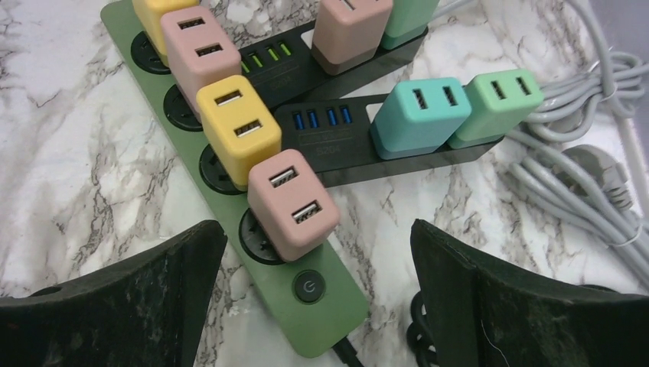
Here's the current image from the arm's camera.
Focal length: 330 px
Horizontally, the gripper falls on this side of the yellow plug at x=242, y=129 in the photo: right
As the camera sees it, getting the yellow plug at x=242, y=129 to the green power strip at x=316, y=323 takes a move of 3.2 cm right, 9.5 cm down and 2.0 cm forward.
